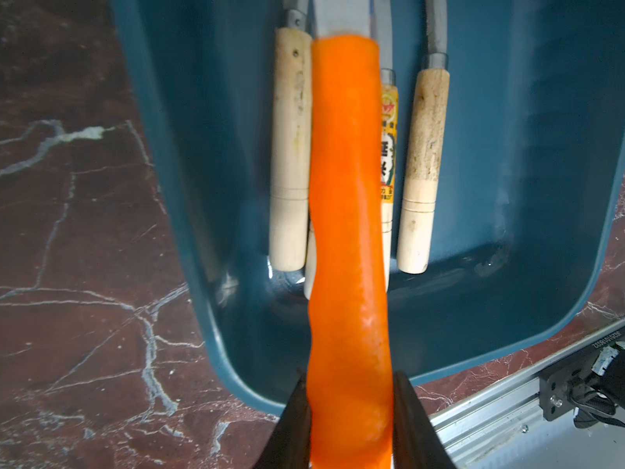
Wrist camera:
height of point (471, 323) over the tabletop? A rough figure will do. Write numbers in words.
Fifty-one millimetres
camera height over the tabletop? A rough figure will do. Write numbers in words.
One hundred eighty-seven millimetres
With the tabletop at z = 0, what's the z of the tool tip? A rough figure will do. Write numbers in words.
One hundred eleven millimetres
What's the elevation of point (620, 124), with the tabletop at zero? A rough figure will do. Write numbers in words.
Seventy millimetres
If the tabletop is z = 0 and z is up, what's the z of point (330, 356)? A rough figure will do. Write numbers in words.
One hundred twenty-six millimetres
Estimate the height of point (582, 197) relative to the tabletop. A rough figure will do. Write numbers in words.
Fifty-seven millimetres
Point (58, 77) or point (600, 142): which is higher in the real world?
Point (600, 142)
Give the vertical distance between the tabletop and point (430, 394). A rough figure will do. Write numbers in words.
Zero millimetres
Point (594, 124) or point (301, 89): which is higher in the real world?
Point (594, 124)
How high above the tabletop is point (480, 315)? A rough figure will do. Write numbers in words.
Forty-seven millimetres
